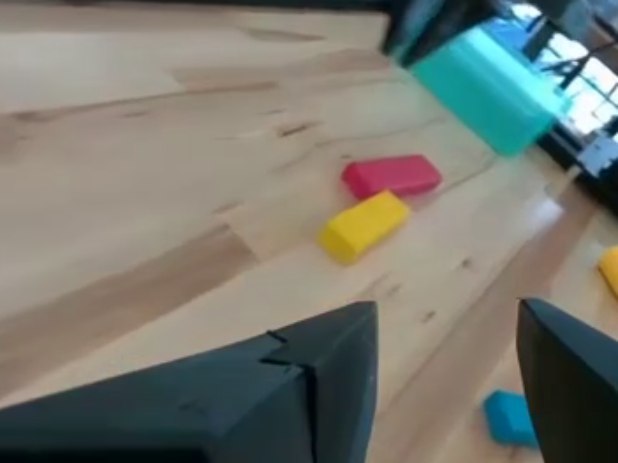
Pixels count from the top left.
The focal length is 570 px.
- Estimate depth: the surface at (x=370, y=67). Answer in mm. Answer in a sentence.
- The distance between the lens and the surface at (x=370, y=67) is 563 millimeters.
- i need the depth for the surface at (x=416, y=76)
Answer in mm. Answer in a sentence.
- The depth of the surface at (x=416, y=76) is 602 millimeters.
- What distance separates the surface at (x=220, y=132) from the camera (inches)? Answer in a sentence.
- The z-distance from the camera to the surface at (x=220, y=132) is 14.7 inches.
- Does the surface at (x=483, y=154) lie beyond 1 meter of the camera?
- No.
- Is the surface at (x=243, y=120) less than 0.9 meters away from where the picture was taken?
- Yes.
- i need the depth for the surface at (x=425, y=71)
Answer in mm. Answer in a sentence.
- Seen from the camera, the surface at (x=425, y=71) lies at a depth of 597 millimeters.
